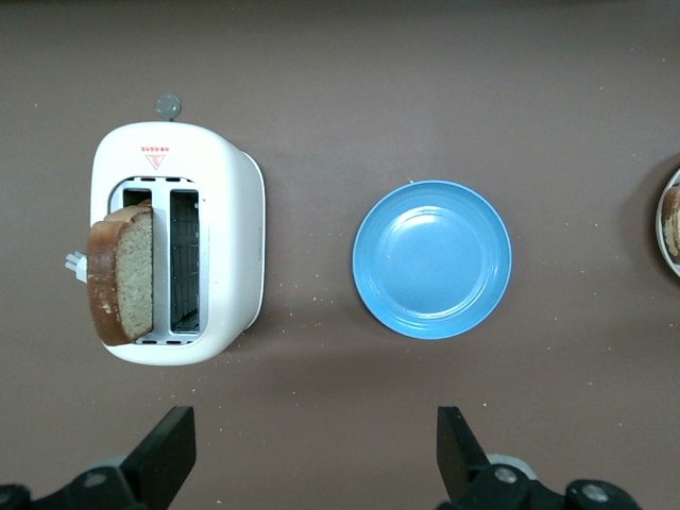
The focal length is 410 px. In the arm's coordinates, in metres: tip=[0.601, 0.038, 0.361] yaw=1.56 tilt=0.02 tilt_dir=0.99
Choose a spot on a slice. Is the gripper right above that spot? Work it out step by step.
Slice: at (121, 239)
Going straight down, the gripper lands at: (331, 279)
Offset right in the image ≈ -0.153 m
Offset up in the image ≈ 0.066 m
Image right, in the arm's axes = (cos(yaw), sin(yaw)) = (cos(1.56), sin(1.56)) = (0.011, 1.000)
Image up, in the arm's axes = (-sin(yaw), cos(yaw)) = (-1.000, 0.011)
Move = offset right * image right + offset up * image up = -0.153 * (0.011, 1.000) + 0.066 * (-1.000, 0.011) = (-0.068, -0.152) m
New position = tip + move = (0.601, 0.038) + (-0.068, -0.152) = (0.533, -0.114) m
Distance to move = sqrt((-0.068)^2 + (-0.152)^2) = 0.167 m
Lined up (within 0.02 m)? 0.167 >= 0.02, so no
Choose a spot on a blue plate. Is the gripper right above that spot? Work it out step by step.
Blue plate: at (432, 254)
Going straight down, the gripper lands at: (331, 279)
Offset right in the image ≈ 0.130 m
Offset up in the image ≈ 0.031 m
Image right, in the arm's axes = (cos(yaw), sin(yaw)) = (cos(1.56), sin(1.56)) = (0.011, 1.000)
Image up, in the arm's axes = (-sin(yaw), cos(yaw)) = (-1.000, 0.011)
Move = offset right * image right + offset up * image up = 0.130 * (0.011, 1.000) + 0.031 * (-1.000, 0.011) = (-0.030, 0.130) m
New position = tip + move = (0.601, 0.038) + (-0.030, 0.130) = (0.571, 0.168) m
Distance to move = sqrt((-0.030)^2 + 0.130^2) = 0.133 m
Lined up (within 0.02 m)? 0.133 >= 0.02, so no
